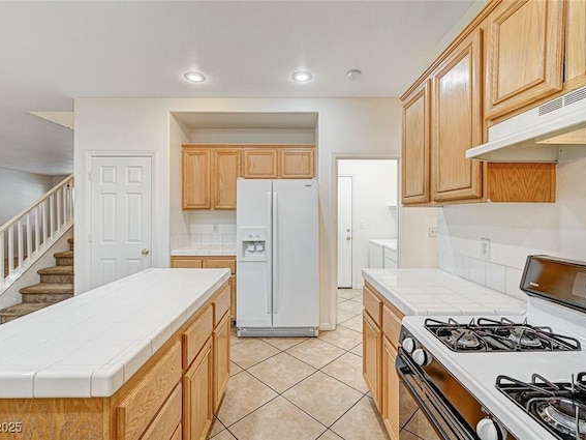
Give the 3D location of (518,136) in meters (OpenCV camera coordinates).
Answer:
(0.74, -0.28, 0.96)

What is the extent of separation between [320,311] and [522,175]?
247 centimetres

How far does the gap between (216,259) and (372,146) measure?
84.9 inches

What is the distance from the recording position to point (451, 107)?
1.57 meters

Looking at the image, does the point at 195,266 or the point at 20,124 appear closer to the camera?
the point at 195,266

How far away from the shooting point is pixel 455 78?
1534 millimetres

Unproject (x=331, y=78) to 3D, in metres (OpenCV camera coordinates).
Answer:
(0.37, -1.35, 2.81)

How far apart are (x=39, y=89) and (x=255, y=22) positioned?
8.46ft

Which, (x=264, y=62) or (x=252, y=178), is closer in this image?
(x=264, y=62)

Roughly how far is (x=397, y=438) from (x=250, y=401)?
3.46 feet

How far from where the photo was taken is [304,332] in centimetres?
316

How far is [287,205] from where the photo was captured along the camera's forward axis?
3.11m

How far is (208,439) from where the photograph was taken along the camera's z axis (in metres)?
1.73

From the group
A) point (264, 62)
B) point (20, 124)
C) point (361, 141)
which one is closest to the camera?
point (264, 62)

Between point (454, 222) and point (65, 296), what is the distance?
15.5 feet

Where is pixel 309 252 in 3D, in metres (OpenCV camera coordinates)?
(0.18, 0.34, 3.13)

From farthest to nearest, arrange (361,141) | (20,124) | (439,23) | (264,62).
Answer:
(20,124) → (361,141) → (264,62) → (439,23)

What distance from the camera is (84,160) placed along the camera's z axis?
329 centimetres

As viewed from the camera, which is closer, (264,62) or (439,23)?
(439,23)

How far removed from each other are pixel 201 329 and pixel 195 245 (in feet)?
7.90

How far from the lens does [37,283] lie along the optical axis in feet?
14.2

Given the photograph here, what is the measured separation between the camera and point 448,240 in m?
2.12

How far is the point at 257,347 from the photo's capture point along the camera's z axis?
2.93m
